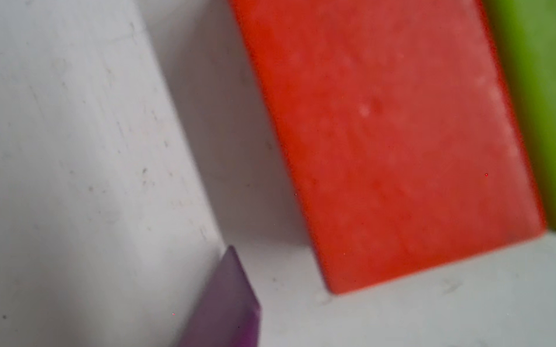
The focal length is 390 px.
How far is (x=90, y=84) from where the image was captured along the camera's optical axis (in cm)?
9.0

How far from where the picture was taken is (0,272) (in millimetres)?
95

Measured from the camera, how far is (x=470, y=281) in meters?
0.092

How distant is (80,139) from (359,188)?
0.223ft

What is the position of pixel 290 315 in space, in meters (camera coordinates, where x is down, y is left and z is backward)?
(0.032, -0.002, -0.094)

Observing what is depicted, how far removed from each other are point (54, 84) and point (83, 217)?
3.2cm

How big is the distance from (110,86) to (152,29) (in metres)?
0.016

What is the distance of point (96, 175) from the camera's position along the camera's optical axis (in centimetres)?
9.2

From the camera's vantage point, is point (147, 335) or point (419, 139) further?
point (147, 335)

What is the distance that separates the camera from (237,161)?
0.298 ft

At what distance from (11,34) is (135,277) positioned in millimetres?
66

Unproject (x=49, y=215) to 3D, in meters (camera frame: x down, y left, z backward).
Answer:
(0.010, 0.061, -0.093)

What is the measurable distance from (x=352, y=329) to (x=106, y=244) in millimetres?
63

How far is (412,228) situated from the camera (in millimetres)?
62

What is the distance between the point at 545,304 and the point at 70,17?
0.118m

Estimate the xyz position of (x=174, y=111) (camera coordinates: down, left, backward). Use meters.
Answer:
(-0.014, 0.025, -0.090)

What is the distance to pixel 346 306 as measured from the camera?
93 mm

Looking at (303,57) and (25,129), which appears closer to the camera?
(303,57)

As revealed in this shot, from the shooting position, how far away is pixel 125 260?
0.307ft

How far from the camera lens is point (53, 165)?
0.302 ft

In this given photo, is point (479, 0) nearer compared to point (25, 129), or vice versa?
point (479, 0)
